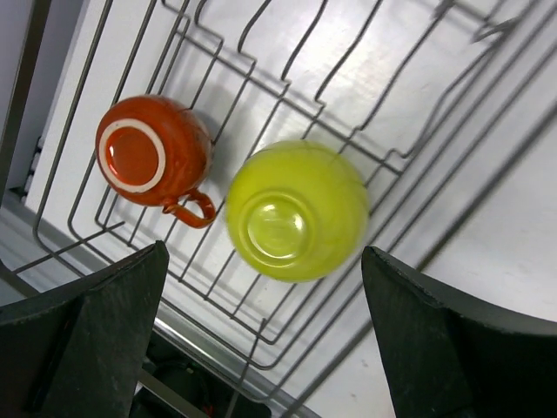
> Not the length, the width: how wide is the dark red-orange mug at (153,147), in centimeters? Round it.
~8 cm
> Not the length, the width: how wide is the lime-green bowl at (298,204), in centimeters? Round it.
~9 cm
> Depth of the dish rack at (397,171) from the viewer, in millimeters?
~272 mm
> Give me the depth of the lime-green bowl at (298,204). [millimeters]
~210 mm
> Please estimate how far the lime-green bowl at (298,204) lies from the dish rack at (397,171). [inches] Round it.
~4 in
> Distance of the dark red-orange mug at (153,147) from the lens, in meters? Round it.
~0.22 m
